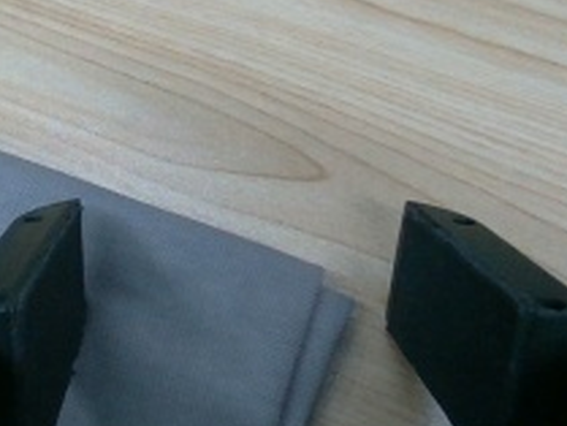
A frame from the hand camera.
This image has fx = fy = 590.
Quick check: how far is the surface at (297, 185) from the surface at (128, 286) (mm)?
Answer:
41 millimeters
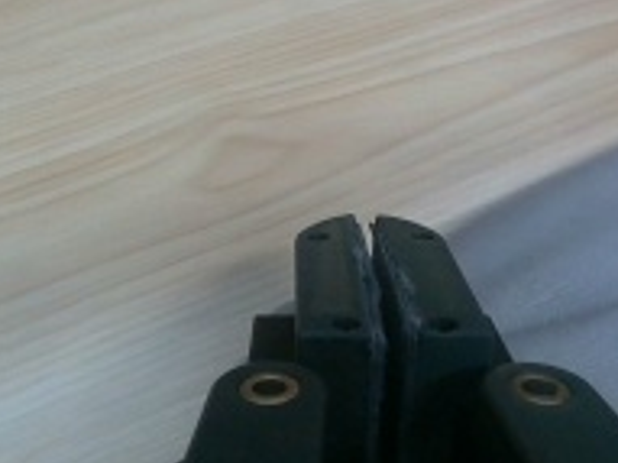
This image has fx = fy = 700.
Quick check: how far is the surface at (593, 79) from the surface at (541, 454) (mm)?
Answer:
109 millimeters
